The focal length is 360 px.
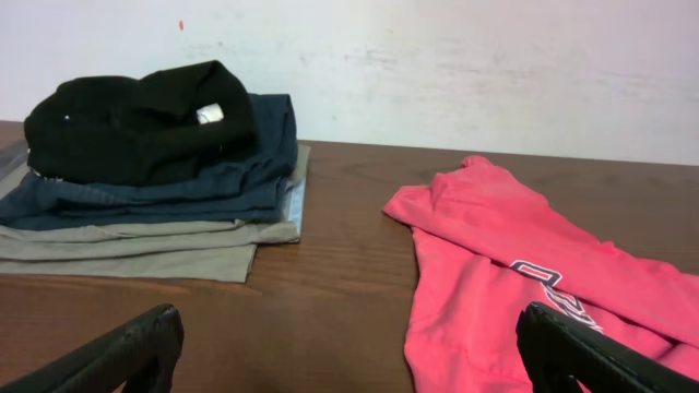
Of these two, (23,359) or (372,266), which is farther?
(372,266)

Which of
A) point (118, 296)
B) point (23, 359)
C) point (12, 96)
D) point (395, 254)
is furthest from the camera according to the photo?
point (12, 96)

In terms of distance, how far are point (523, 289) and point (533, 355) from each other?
288mm

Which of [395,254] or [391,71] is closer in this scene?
[395,254]

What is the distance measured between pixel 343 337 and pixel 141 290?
0.582 ft

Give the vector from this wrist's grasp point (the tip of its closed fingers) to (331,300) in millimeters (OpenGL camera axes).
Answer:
(-17, -58, -219)

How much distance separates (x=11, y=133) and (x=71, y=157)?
29.9cm

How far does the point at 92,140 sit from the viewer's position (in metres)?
0.355

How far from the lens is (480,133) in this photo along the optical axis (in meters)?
0.620

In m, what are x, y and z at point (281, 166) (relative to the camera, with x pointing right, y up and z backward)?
(-0.080, 0.034, -0.400)

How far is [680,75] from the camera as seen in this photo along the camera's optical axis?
581mm

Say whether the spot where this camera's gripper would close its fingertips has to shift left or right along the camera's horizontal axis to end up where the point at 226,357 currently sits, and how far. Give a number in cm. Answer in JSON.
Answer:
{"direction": "left", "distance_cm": 9.1}

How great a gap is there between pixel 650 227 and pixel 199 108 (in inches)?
23.88

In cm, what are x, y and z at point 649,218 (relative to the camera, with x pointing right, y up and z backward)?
(41.9, -3.1, -49.5)

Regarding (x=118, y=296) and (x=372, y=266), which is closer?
(x=118, y=296)

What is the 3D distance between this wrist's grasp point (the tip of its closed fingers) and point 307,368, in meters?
0.188

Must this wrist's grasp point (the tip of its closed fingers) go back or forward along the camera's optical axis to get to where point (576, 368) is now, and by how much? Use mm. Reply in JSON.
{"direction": "back", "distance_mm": 22}

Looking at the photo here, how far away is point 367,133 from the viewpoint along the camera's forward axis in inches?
23.98

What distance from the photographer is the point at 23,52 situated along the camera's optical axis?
51.6cm

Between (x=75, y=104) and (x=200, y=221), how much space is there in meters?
0.208

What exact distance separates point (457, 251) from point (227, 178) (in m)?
0.251

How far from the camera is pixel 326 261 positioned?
1.170 ft

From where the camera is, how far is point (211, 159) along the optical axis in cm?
38.9

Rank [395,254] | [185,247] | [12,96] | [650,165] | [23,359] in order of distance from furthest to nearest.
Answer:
[650,165] > [12,96] > [395,254] > [185,247] > [23,359]

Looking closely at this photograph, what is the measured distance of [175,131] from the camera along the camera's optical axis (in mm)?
378

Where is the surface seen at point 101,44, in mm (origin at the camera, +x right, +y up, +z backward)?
(-367, 224, -513)

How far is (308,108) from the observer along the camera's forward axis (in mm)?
580
